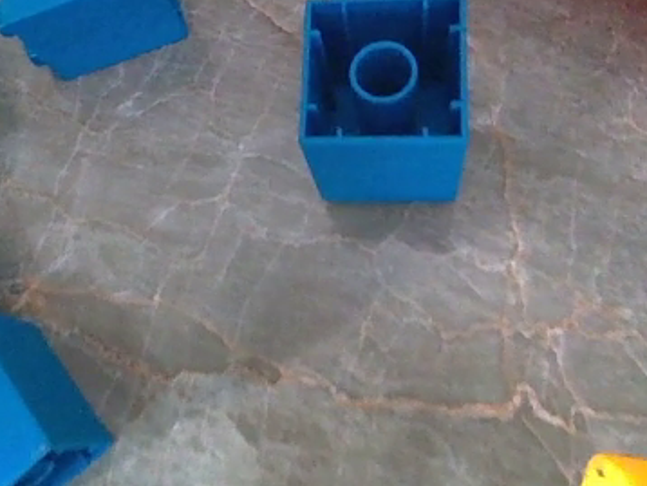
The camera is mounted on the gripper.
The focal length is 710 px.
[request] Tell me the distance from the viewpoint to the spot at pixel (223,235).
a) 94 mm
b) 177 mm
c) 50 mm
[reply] b
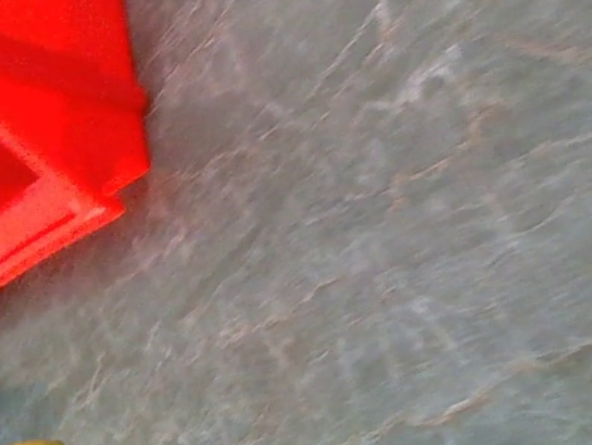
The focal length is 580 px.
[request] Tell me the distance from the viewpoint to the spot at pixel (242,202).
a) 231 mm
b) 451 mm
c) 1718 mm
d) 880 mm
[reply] a
